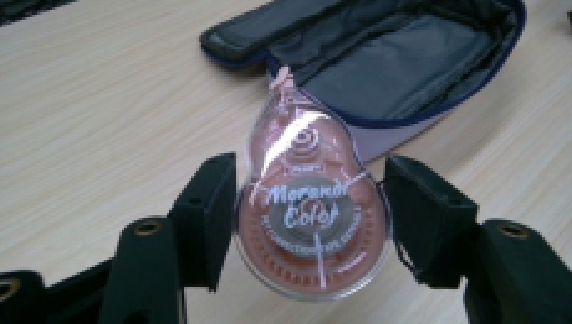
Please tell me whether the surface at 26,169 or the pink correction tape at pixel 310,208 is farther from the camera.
surface at 26,169
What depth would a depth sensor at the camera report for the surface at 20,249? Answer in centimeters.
18.7
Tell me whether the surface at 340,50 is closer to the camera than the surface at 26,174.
no
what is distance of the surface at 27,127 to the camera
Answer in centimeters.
24.8
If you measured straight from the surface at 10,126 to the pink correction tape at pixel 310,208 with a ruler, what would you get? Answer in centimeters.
30.1
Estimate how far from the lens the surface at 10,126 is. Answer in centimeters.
25.0
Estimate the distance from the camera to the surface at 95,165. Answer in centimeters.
22.1
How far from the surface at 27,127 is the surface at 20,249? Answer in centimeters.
11.7
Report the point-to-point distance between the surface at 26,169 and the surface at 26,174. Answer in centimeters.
0.5
